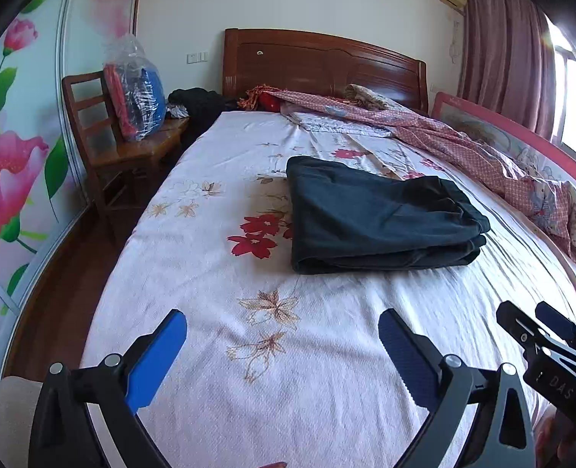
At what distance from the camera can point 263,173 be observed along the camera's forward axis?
0.462m

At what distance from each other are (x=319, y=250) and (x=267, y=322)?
0.086m

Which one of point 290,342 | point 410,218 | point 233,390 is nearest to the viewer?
point 233,390

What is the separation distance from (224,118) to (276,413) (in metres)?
1.158

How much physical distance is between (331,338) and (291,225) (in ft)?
0.565

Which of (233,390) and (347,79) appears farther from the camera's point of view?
(347,79)

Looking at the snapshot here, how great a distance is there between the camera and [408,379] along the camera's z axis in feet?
0.237

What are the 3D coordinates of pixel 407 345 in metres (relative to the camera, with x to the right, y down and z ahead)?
(0.049, 0.045, 0.079)

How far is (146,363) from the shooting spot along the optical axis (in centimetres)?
6.5

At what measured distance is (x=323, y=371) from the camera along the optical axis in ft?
0.549

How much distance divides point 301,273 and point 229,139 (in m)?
0.587

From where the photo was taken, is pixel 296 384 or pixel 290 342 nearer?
pixel 296 384

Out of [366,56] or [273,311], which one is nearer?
[273,311]

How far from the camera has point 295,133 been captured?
2.577 ft

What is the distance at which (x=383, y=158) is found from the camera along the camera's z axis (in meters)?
0.655

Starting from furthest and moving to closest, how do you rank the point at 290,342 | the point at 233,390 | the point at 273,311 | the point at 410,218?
1. the point at 410,218
2. the point at 273,311
3. the point at 290,342
4. the point at 233,390

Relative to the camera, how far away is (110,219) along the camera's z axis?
0.888 metres

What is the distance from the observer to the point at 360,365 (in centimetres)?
17.2

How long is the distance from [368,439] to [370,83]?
212.3 cm

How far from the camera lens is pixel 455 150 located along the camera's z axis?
750 mm

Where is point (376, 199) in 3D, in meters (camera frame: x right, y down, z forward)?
(0.133, -0.053, 0.334)

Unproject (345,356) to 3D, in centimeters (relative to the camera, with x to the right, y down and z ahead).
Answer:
(5.1, 10.5, 17.9)

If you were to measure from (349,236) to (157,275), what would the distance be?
0.707 ft
